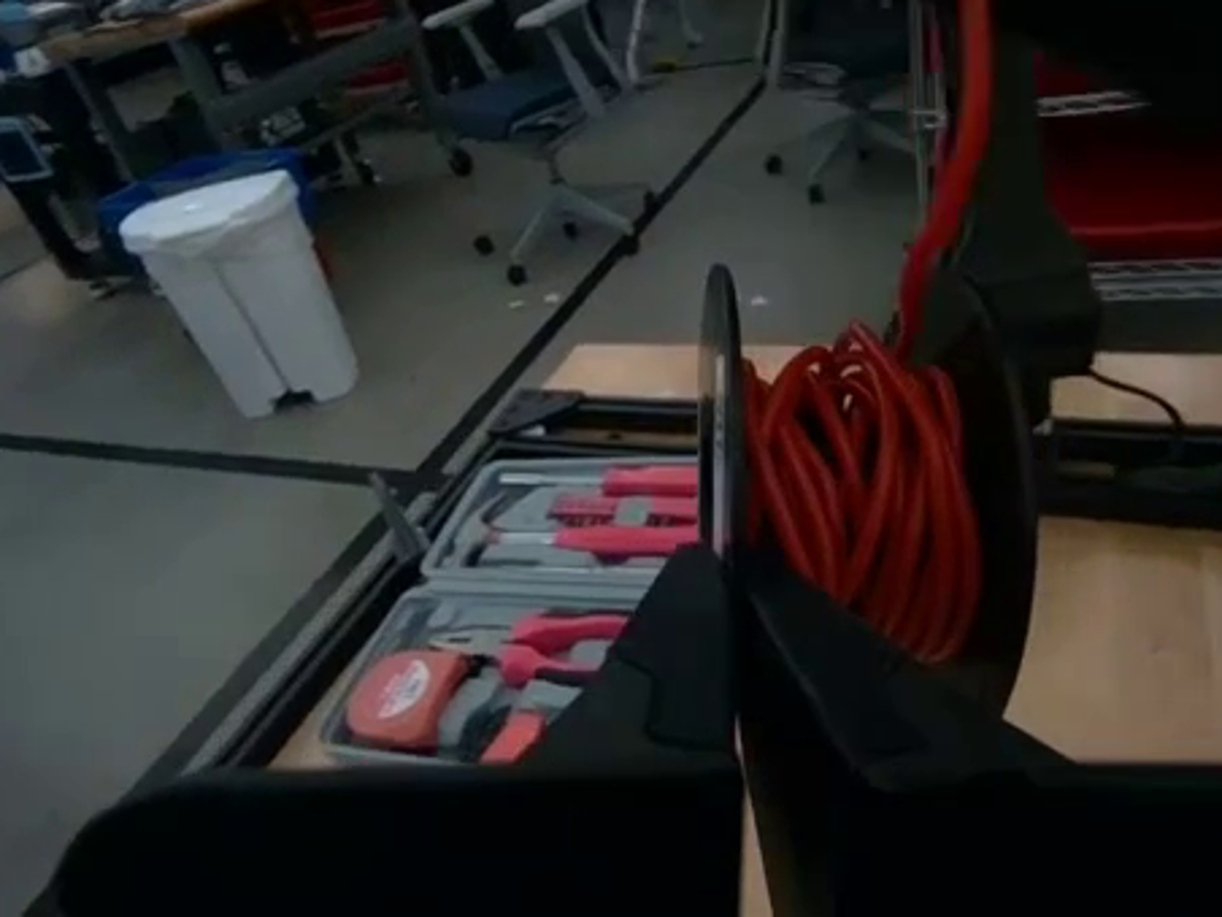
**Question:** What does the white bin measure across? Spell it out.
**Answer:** Thirty-nine centimetres

